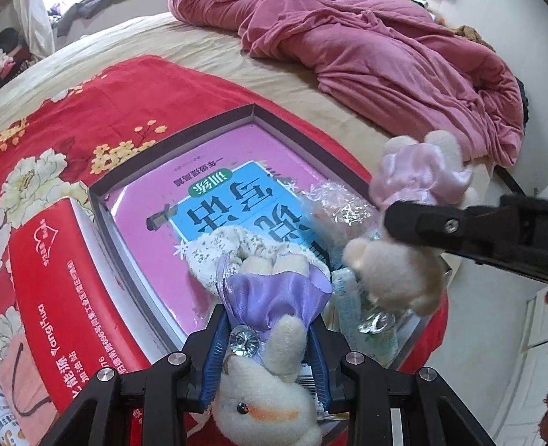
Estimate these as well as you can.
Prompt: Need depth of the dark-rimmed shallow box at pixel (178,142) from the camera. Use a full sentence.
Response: Judging by eye, the dark-rimmed shallow box at pixel (178,142) is 25.5 cm from the camera.

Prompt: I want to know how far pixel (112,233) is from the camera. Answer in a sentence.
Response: The distance between the camera and pixel (112,233) comes out to 19.7 cm.

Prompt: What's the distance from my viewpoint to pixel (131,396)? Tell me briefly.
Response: The distance between the lens and pixel (131,396) is 5.5 cm.

